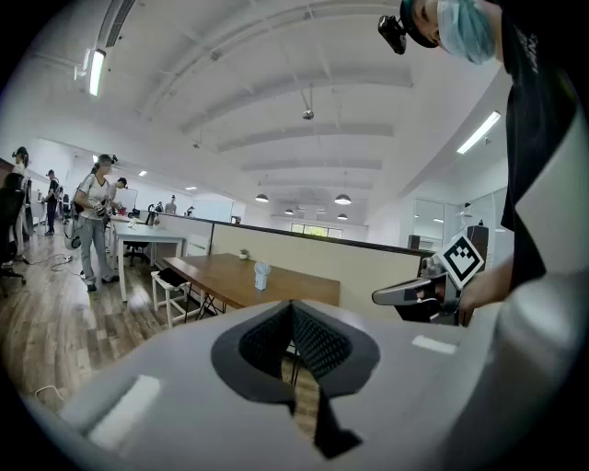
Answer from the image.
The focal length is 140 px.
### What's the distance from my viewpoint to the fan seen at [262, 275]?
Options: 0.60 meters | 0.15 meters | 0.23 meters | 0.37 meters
0.60 meters

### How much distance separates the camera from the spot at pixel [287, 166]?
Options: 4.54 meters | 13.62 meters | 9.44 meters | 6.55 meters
4.54 meters

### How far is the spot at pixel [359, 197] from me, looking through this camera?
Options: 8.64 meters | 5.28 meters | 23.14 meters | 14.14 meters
5.28 meters

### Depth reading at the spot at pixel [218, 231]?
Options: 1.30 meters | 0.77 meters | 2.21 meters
1.30 meters

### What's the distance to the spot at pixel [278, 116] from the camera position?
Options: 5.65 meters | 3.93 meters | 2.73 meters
2.73 meters

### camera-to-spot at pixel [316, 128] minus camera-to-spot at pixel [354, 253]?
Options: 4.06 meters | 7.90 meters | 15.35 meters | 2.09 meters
2.09 meters

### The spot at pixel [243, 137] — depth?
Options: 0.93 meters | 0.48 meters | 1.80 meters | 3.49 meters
3.49 meters

